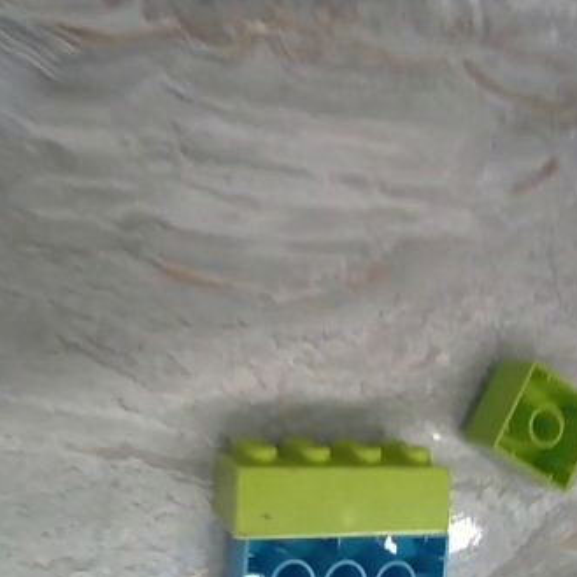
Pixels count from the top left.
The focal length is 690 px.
Input: Sweeping the small lime brick @ (x=534, y=420) away from the long lime brick @ (x=332, y=486) means moving it which way in the image, right or left?
Output: Right.
Input: If the image gets a direction arrow showing which way the small lime brick @ (x=534, y=420) must move to reach the gripper, does it point right or left?
Output: Left.
